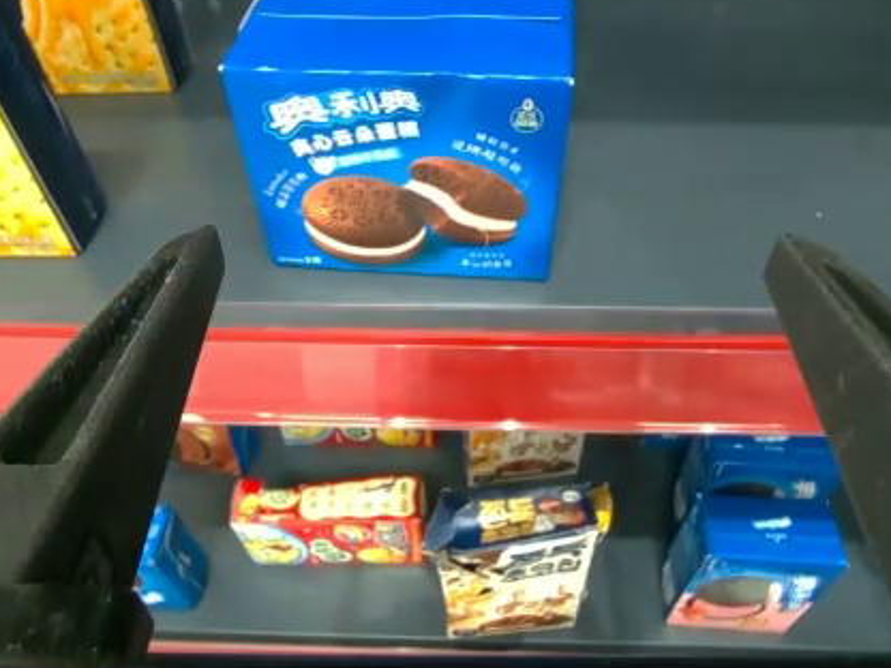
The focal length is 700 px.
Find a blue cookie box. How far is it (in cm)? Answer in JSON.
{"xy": [418, 58], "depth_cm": 21.7}
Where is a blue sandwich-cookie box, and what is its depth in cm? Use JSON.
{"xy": [754, 553], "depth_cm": 47.6}
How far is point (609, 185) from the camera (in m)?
0.309
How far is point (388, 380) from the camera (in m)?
0.266
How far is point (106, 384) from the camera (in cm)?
8.9
